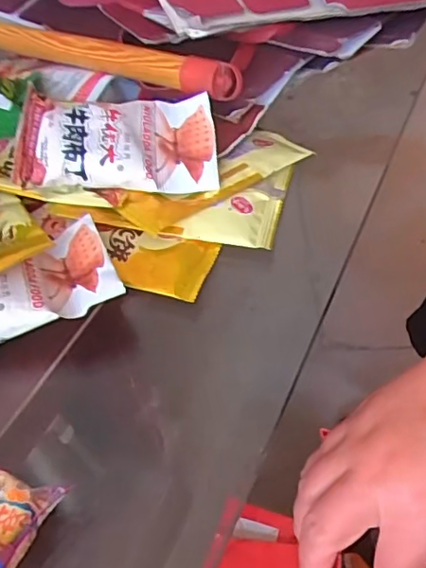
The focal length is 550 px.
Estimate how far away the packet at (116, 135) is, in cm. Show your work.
Endpoints: (17, 140), (215, 143)
Real span: about 14.0 cm
Apparent span = sqrt((215 - 17)^2 + (143 - 140)^2) = 198 px
Depth = focal length * real span / apparent span = 550 * 14.0 / 198 = 38.9 cm
